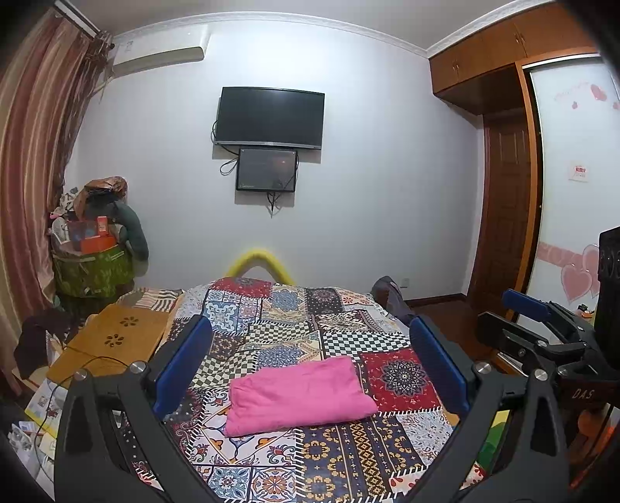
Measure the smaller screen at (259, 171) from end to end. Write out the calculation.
Physical span ≈ 40.7 cm
Opposite edges: (236, 170), (297, 173)
Apparent span = sqrt((297 - 236)^2 + (173 - 170)^2) = 61 px
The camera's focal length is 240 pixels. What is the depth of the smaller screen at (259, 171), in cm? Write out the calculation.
Depth = focal length * physical span / apparent span = 240 * 40.7 / 61 = 160.1 cm
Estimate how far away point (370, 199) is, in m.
1.786
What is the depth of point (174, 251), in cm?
155.3
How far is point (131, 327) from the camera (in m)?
0.647
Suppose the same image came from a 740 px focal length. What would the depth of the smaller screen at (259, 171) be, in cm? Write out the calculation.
Depth = focal length * physical span / apparent span = 740 * 40.7 / 61 = 493.7 cm
